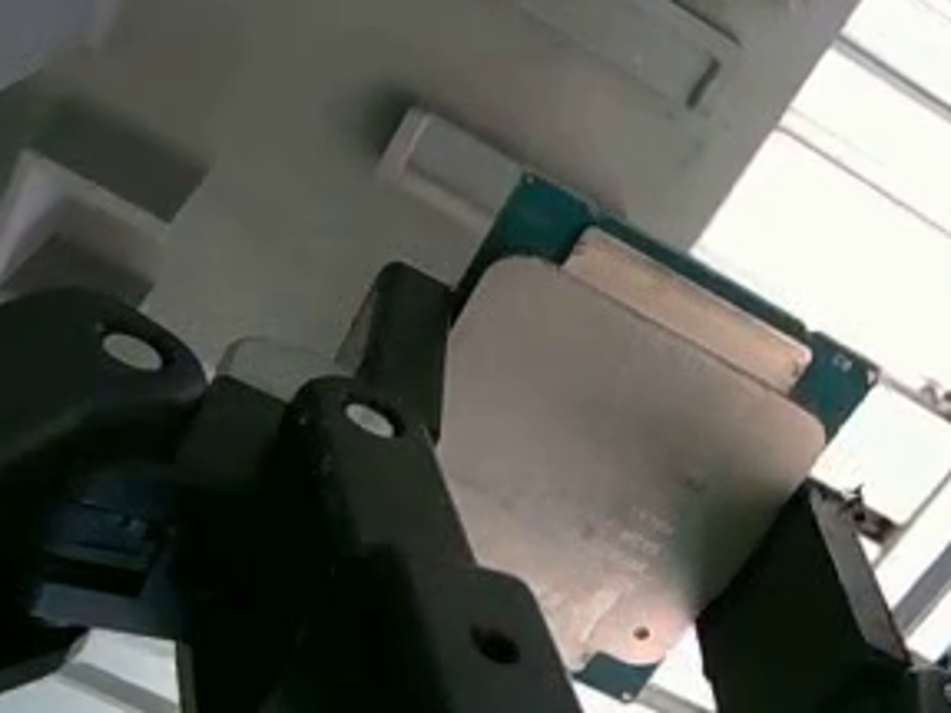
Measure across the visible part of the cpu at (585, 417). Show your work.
Physical size ≈ 4.3 cm
Edges: (452, 318), (755, 544)
Size in the image = √((755 - 452)² + (544 - 318)²) = 378 px
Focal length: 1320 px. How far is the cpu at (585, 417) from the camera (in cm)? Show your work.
Depth = focal length · physical size / size in the image = 1320 · 4.3 / 378 = 15.0 cm
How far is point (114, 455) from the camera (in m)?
0.10
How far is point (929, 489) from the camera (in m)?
0.35
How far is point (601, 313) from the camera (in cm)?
13.4
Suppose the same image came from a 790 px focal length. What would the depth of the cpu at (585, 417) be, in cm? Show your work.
Depth = focal length · physical size / size in the image = 790 · 4.3 / 378 = 9.0 cm
